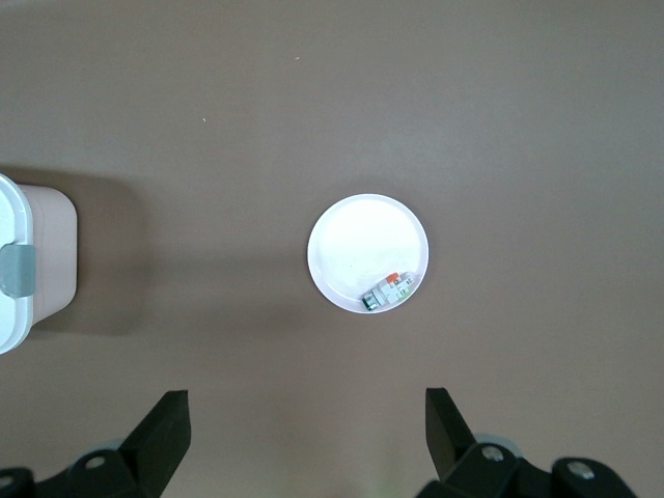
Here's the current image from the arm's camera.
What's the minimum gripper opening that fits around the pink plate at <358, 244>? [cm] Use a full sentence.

From the image, the width of the pink plate at <358, 244> is estimated at 18.6 centimeters.

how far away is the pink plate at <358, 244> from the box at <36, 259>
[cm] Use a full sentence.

Going straight from the box at <36, 259> to the pink plate at <358, 244> covers 43.2 centimeters.

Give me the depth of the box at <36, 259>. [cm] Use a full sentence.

The estimated depth of the box at <36, 259> from the camera is 50.3 centimeters.

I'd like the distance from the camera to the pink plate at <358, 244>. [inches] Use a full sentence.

The pink plate at <358, 244> sits 24.6 inches from the camera.

